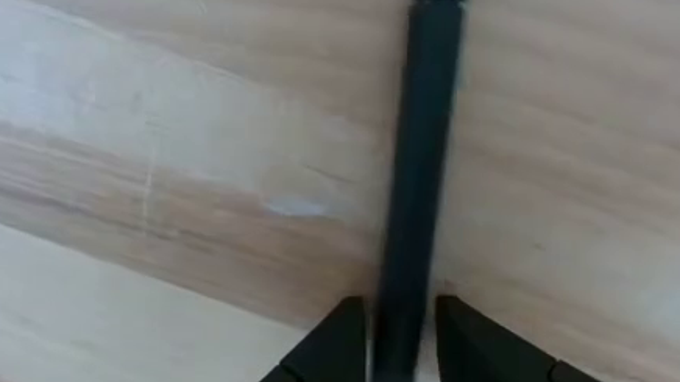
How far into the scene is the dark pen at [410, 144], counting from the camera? 98 mm.
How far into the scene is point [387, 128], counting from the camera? 101 mm.
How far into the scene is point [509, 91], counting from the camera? 98 mm.
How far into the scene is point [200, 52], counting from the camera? 100 mm.
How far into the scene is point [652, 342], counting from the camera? 109 mm.
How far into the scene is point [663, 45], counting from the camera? 95 mm.
